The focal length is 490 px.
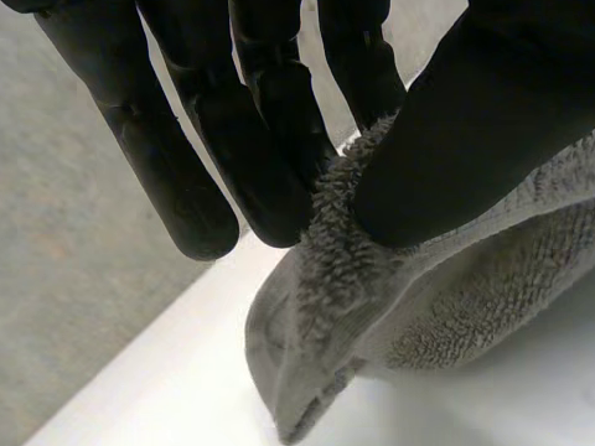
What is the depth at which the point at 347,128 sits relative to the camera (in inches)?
28.07

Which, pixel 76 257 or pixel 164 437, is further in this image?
pixel 76 257

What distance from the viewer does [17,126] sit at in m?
0.554

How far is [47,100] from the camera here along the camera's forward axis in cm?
56.3

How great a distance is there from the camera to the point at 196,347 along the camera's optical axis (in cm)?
50.8

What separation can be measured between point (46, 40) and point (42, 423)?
0.439 m

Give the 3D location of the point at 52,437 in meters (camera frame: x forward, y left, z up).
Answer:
(0.547, 0.272, -0.240)

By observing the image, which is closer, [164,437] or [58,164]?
[164,437]

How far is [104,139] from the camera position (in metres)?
0.589

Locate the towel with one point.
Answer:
[459,285]

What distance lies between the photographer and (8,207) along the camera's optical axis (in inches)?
21.95

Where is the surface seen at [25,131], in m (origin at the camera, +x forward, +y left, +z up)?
(0.558, 0.295, 0.098)

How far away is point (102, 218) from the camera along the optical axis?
1.957 ft

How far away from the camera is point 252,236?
0.645 m

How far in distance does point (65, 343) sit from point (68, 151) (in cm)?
22.7

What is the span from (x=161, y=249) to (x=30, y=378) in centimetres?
21.1

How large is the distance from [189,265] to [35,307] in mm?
179
